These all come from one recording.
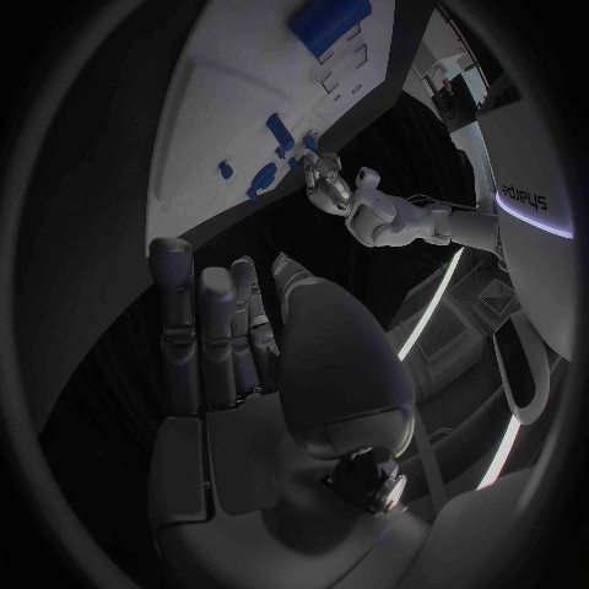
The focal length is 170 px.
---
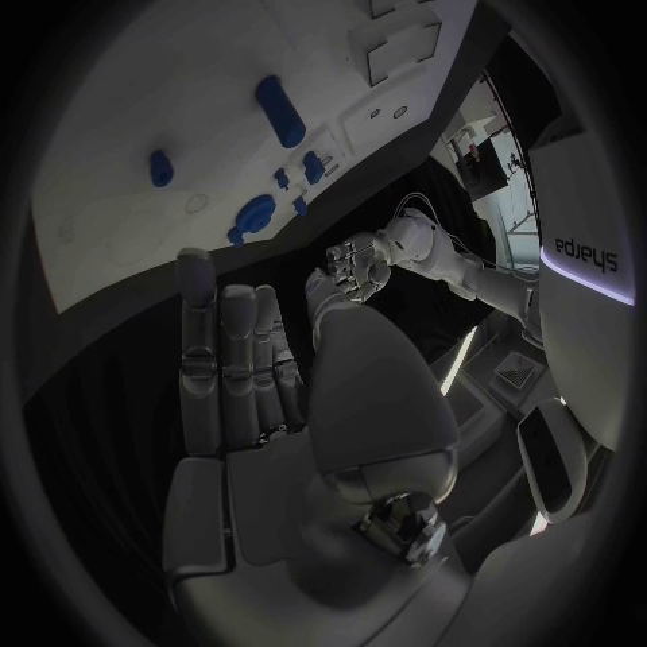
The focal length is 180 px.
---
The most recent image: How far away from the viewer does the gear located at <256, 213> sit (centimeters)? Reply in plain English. Maybe 22.3cm.
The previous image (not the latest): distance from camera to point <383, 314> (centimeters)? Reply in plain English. 130.5cm, roughly.
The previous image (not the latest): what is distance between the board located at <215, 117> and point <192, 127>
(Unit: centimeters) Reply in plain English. About 2.1cm, straight-line.
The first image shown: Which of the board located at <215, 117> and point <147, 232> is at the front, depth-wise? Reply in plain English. the board located at <215, 117>
